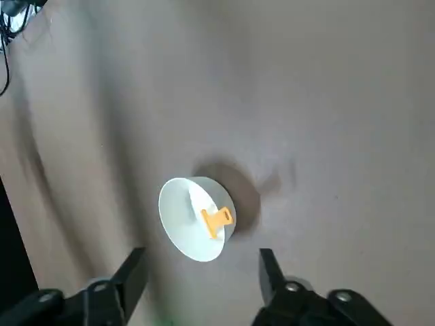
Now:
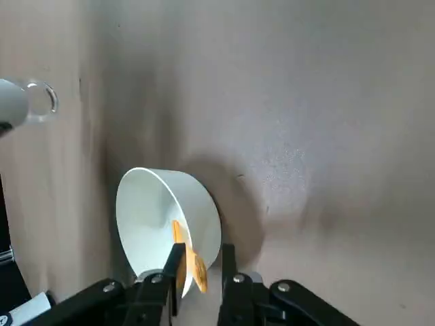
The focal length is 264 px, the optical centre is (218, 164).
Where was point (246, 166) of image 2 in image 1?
[236, 157]
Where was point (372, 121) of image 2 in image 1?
[288, 108]
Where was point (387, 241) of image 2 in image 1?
[318, 165]
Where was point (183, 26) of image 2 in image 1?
[173, 89]
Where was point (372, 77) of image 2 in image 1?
[280, 88]
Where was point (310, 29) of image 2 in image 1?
[244, 73]
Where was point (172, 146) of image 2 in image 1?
[186, 164]
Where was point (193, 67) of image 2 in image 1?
[186, 111]
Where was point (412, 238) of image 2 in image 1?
[327, 158]
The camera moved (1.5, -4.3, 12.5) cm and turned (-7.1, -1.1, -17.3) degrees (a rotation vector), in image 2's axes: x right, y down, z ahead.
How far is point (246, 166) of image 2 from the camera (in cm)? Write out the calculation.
Match in image 1: (236, 157)
Lens distortion: small
Corrected for the turn = (236, 157) rotated by (7.1, 1.1, 17.3) degrees = (247, 131)
Shift in y = 131 − 166 = -35 px
Pixels from centre = 131 − 164 = -33 px
Depth = (focal length × move down − pixels from centre × move ahead) ÷ shift = (264 × (-4.3) − (-33) × 12.5) ÷ (-35) = (-1135.2 − (-412.5)) ÷ (-35) = -722.7 ÷ (-35) = 20.6 cm
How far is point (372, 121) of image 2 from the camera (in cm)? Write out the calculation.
Match in image 1: (288, 108)
Lens distortion: small
Corrected for the turn = (288, 108) rotated by (7.1, 1.1, 17.3) degrees = (315, 98)
Shift in x = 315 − 372 = -57 px
Pixels from centre = 315 − 218 = 97 px
Depth = (focal length × move right − pixels from centre × move ahead) ÷ shift = (264 × 1.5 − 97 × 12.5) ÷ (-57) = (396 − 1212.5) ÷ (-57) = -816.5 ÷ (-57) = 14.3 cm
